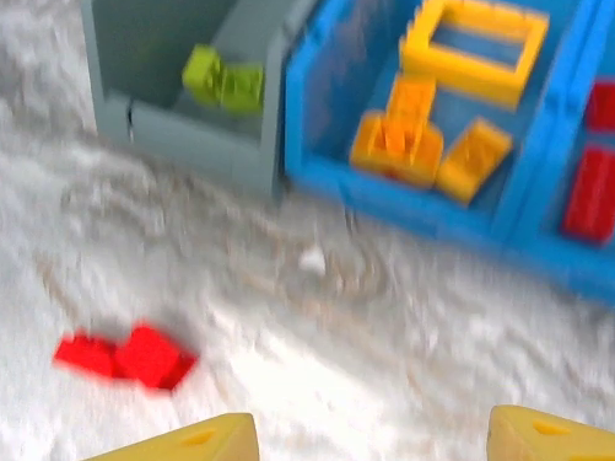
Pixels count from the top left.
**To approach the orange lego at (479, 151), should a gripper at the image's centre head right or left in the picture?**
Right

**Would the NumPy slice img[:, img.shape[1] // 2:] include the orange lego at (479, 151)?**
Yes

